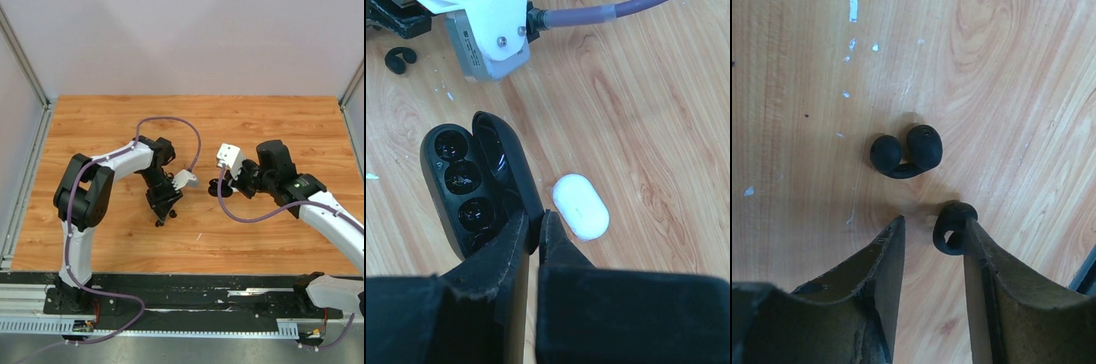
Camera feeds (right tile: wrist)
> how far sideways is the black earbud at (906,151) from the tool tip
left: 11 mm
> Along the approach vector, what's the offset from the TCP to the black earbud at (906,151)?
13 mm
